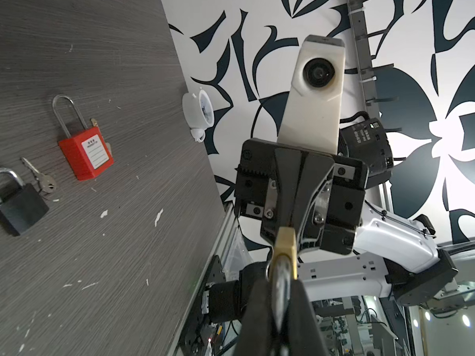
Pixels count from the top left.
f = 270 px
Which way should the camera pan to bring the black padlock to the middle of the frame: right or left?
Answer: left
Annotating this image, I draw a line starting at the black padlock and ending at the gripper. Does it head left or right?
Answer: right
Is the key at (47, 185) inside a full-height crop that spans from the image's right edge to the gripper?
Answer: no
